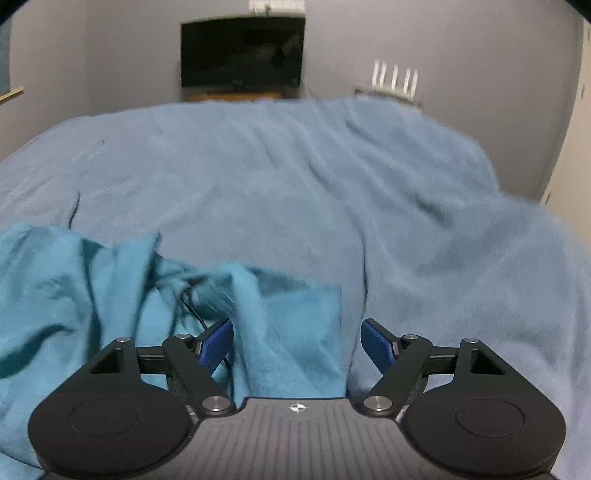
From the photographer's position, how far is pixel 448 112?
5.462 feet

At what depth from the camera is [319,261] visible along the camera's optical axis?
0.870ft

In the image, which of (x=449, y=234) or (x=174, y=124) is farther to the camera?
(x=174, y=124)

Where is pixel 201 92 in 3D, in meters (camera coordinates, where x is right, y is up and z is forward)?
(-0.680, 1.223, 1.752)

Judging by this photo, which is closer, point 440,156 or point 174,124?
point 440,156

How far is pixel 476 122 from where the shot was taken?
166.7 cm

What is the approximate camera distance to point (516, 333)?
16.6 cm

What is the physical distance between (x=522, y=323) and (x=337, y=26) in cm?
204.0

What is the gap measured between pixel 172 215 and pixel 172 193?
0.191 feet

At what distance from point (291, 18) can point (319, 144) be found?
1.47m

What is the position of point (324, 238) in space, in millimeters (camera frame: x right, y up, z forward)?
(35, 17, 291)

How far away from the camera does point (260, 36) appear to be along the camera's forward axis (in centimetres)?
136.8

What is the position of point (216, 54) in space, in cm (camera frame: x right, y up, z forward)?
(-50.5, 134.1, 145.2)

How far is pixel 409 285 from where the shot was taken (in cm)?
23.8

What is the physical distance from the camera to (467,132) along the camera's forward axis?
1.73 meters

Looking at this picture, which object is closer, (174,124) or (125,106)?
(174,124)

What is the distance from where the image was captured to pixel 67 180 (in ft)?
1.23

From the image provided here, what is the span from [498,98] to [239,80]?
2041 mm

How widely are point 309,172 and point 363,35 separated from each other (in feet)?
5.70

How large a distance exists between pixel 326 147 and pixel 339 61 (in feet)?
5.10

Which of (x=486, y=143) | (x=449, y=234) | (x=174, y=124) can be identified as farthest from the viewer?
(x=486, y=143)

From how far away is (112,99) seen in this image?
1.77 m

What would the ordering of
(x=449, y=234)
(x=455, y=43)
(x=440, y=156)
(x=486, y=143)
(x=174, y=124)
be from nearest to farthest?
1. (x=449, y=234)
2. (x=440, y=156)
3. (x=174, y=124)
4. (x=455, y=43)
5. (x=486, y=143)
